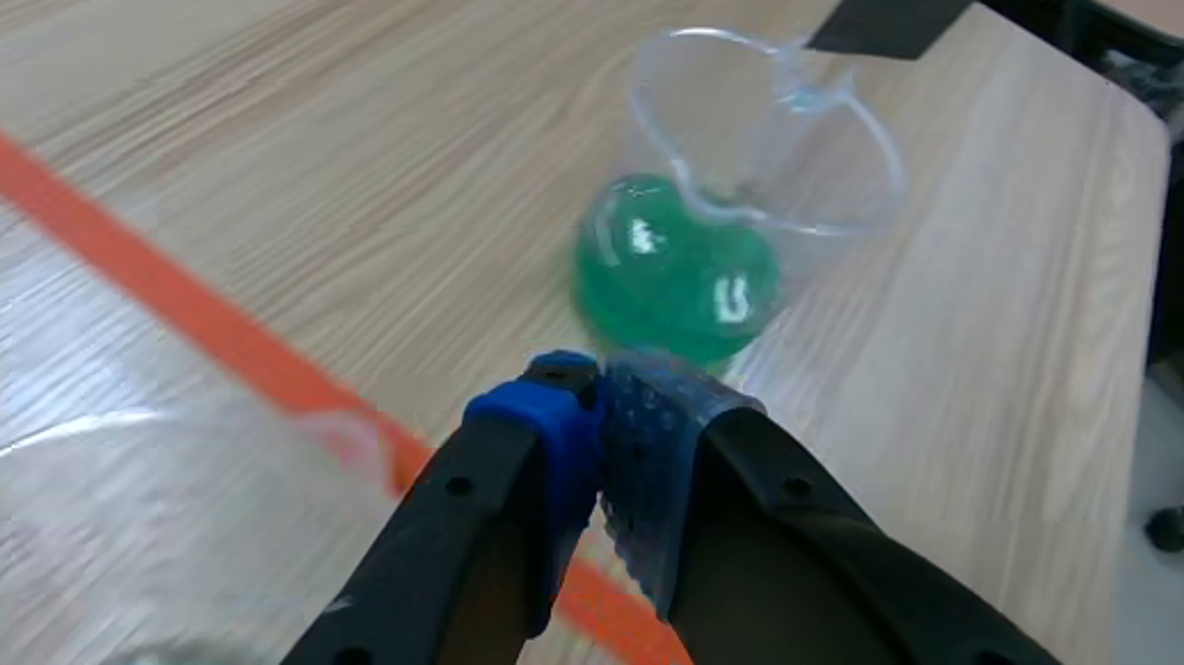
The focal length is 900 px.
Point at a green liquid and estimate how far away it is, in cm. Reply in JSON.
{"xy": [677, 282], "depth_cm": 28.9}
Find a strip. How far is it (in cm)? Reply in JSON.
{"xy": [165, 286], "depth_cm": 28.1}
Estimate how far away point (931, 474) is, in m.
0.33
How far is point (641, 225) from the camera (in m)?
0.29
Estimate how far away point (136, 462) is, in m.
0.25
